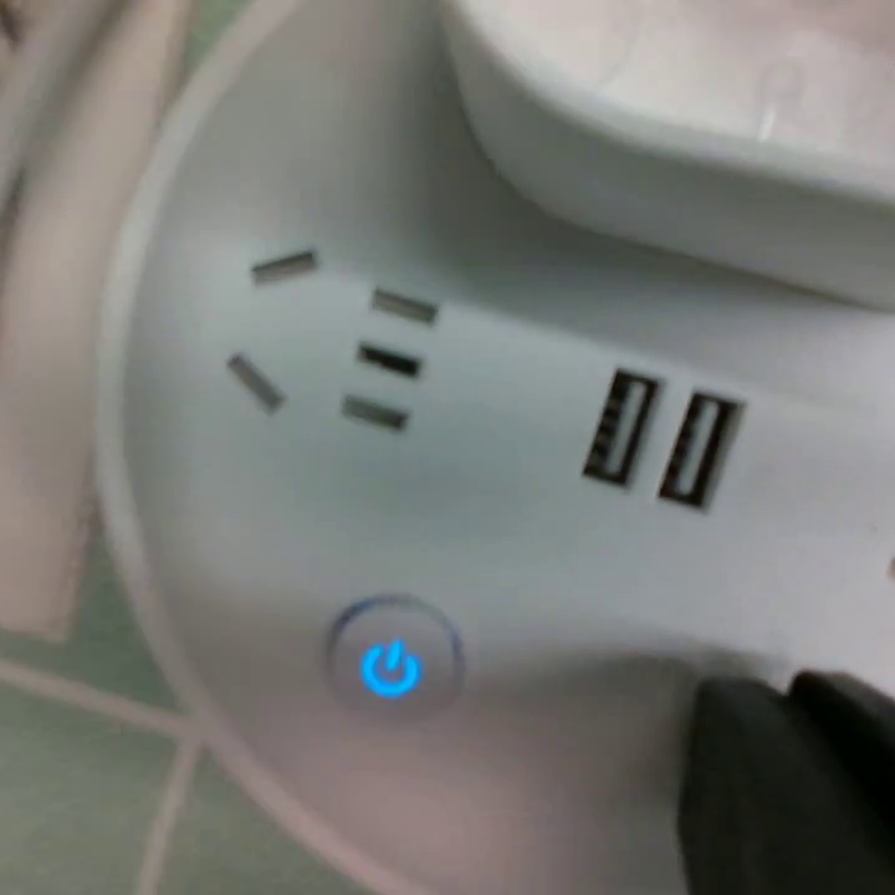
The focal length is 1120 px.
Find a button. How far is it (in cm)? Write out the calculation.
Pixel: (397, 666)
Endpoints: (329, 651), (463, 661)
Span in pixels = √((463 − 329)² + (661 − 651)²) = 134 px
Actual span ≈ 1.6 cm
Distance from the camera = focal length × actual span / span in pixels = 1120 × 1.6 / 134 = 13.4 cm
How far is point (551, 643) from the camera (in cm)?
13.0
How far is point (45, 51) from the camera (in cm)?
13.1
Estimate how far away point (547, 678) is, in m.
0.13
